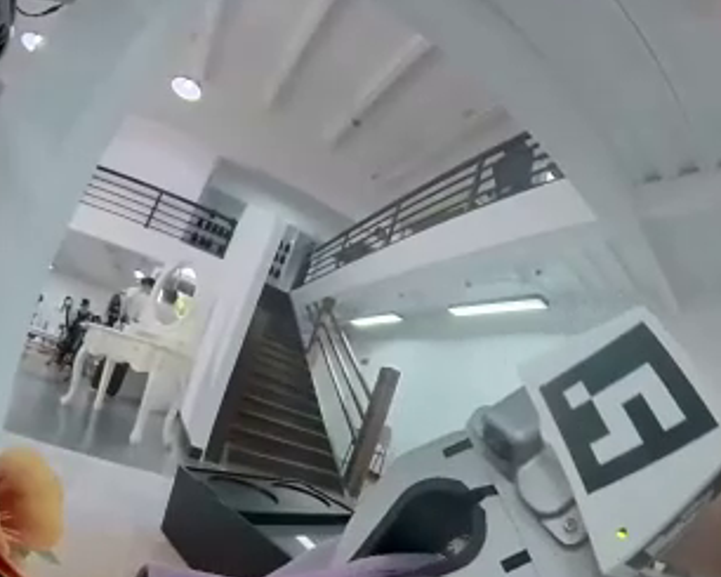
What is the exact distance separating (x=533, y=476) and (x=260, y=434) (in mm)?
3192

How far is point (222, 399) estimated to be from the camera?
2.459 meters

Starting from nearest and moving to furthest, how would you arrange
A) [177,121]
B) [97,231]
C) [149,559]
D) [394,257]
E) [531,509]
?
[531,509] → [149,559] → [394,257] → [97,231] → [177,121]

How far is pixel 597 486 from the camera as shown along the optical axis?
0.333 ft

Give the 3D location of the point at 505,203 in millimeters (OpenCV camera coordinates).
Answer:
(1205, -747, 3079)

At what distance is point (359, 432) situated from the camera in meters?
3.168

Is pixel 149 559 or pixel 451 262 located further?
pixel 451 262

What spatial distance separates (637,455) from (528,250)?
315.3 cm

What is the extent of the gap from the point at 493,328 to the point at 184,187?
524.4 cm

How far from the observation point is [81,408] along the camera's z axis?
7.969 ft

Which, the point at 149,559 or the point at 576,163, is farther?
the point at 576,163

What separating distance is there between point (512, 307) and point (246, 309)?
253.5cm

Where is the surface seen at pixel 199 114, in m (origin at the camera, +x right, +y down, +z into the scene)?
(-2.413, -2.903, 5.446)

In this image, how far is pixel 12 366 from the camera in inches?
24.21

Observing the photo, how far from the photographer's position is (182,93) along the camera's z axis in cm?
513.0

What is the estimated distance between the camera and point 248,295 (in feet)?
9.148

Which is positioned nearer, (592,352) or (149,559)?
(592,352)

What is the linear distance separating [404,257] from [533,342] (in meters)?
1.641

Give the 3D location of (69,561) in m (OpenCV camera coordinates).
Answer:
(-0.231, 0.198, 0.166)

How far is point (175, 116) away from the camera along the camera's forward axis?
5.480 meters

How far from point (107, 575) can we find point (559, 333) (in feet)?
12.861

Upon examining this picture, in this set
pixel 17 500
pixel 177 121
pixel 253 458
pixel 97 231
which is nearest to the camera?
pixel 17 500

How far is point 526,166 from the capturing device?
11.271 ft
